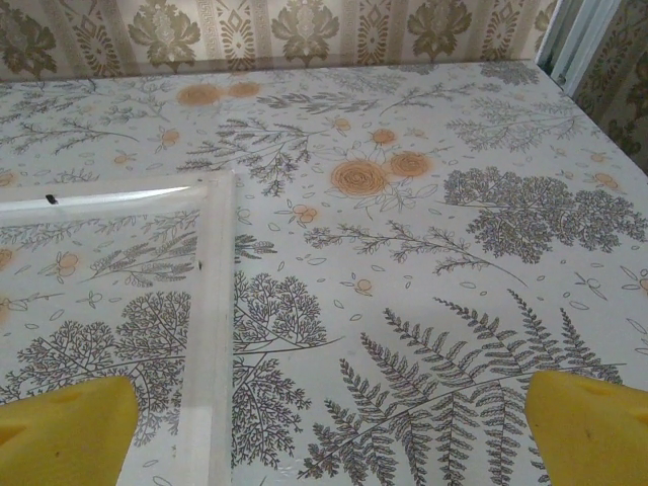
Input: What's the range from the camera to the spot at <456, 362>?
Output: Somewhere near 194 millimeters.
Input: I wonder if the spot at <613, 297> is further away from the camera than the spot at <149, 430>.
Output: yep
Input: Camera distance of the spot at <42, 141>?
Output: 311 millimeters.
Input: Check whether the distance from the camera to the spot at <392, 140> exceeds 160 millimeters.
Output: yep
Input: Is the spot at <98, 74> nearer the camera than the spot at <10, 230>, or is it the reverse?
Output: The closer one is the spot at <10, 230>.
